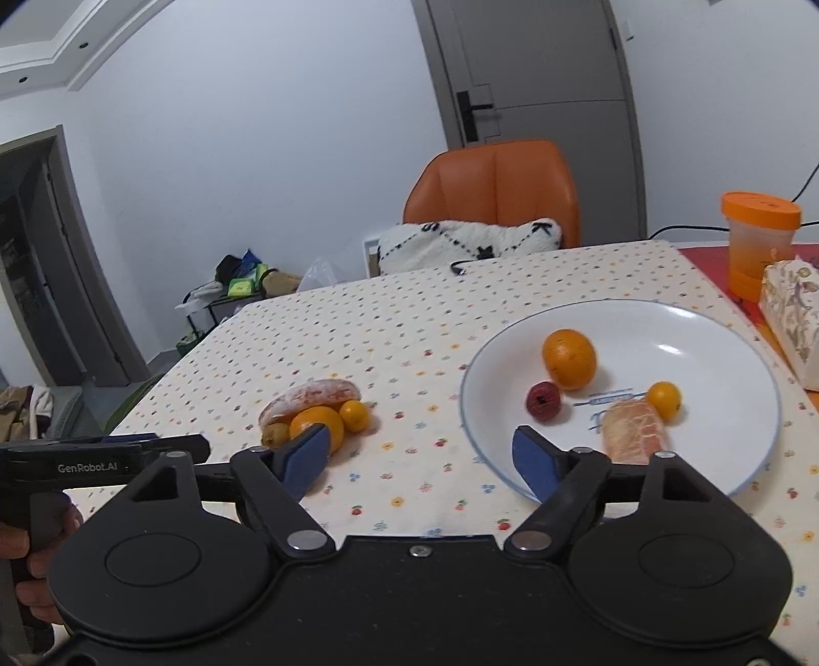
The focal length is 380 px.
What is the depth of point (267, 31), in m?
1.312
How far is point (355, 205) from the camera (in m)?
1.742
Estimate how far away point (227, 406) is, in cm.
35.5
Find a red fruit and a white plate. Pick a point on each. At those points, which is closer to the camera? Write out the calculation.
Red fruit: pixel (544, 396), depth ≈ 23.0 cm
White plate: pixel (723, 431), depth ≈ 17.2 cm
Depths: 17.2 < 23.0
Answer: white plate
